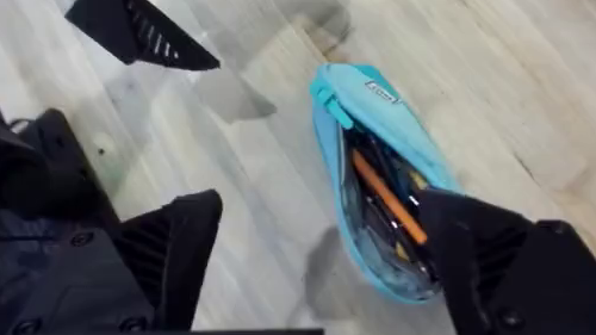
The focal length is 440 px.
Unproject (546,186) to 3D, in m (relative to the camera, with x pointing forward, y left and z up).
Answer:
(0.392, -0.229, -0.018)

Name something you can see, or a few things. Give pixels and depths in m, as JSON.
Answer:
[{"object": "orange pen", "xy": [386, 197], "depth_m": 0.378}]

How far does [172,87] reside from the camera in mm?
503

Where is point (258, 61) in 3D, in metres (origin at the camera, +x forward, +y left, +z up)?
(0.482, 0.043, 0.117)

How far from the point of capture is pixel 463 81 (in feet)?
1.392

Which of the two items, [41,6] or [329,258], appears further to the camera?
[41,6]

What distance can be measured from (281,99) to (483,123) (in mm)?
206

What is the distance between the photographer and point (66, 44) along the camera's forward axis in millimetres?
549

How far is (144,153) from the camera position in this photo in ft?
1.636

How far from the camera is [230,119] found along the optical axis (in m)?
0.480

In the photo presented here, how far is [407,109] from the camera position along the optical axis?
39.6 centimetres

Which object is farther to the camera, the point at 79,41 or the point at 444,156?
the point at 79,41

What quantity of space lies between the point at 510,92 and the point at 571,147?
2.94 inches

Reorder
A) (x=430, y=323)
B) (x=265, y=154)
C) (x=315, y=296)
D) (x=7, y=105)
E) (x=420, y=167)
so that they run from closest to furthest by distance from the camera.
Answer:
(x=420, y=167)
(x=430, y=323)
(x=315, y=296)
(x=265, y=154)
(x=7, y=105)

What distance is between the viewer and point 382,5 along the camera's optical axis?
45.7 cm

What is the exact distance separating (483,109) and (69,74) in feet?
1.560

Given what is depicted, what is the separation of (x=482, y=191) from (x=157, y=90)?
36.7cm

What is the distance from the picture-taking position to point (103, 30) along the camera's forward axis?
1.031 ft
